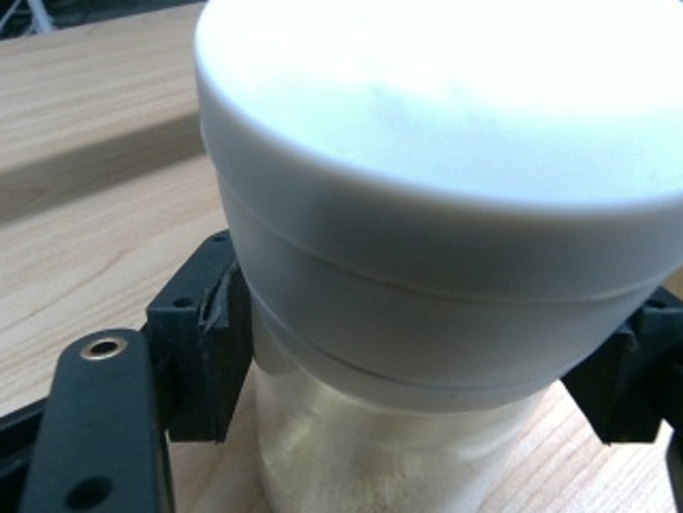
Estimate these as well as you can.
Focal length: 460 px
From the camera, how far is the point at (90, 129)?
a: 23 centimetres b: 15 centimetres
a

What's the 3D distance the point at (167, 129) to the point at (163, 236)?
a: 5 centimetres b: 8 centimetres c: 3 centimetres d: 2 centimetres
b

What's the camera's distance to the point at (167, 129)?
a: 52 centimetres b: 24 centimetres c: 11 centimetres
b

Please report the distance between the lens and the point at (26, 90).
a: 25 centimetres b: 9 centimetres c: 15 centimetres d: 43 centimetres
a

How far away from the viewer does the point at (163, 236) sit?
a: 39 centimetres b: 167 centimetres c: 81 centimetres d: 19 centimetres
d

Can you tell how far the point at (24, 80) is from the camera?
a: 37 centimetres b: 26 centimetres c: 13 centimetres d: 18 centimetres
b

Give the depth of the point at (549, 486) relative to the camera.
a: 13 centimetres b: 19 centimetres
a

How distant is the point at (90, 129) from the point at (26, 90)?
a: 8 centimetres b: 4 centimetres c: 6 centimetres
c

